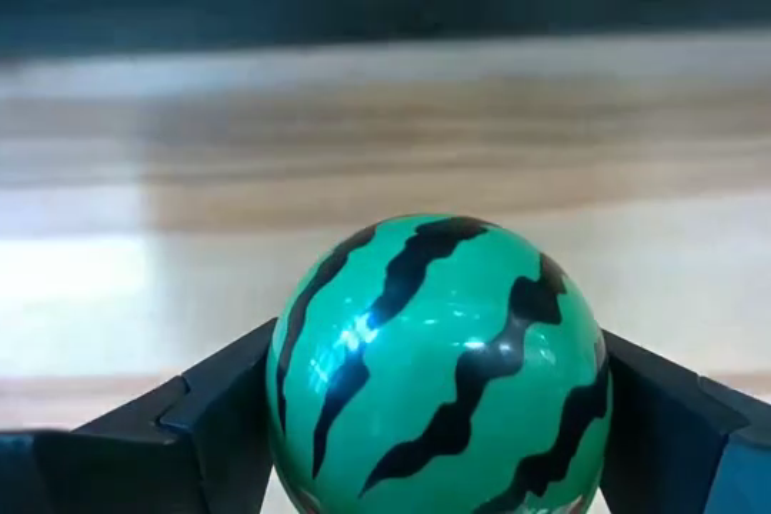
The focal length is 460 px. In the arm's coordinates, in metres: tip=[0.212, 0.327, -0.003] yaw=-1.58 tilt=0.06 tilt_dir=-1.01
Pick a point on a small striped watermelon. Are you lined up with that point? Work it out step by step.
Small striped watermelon: pixel (440, 363)
Spot straight below the gripper: (434, 341)
Error right in the picture ≈ -0.005 m
Error up in the picture ≈ 0.020 m (as if seen from straight overhead; perspective puts the point's pixel below the landing spot)
Picture right, in the arm's axes = (cos(yaw), sin(yaw)) = (cos(-1.58), sin(-1.58)) = (-0.009, -1.000)
Picture up, in the arm's axes = (-sin(yaw), cos(yaw)) = (1.000, -0.009)
Move = error right × picture right + error up × picture up = -0.005 × (-0.009, -1.000) + 0.020 × (1.000, -0.009) = (0.020, 0.005) m
Target = tip + move = (0.212, 0.327) + (0.020, 0.005) = (0.232, 0.332) m
Distance to move = √(0.020² + 0.005²) = 0.021 m
Lined up (within 0.02 m)? 0.021 ≥ 0.02, so no
